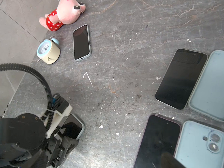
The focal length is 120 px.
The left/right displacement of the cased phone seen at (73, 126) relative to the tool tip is 4 in left.
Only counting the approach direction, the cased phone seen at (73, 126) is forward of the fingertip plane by 9 in.
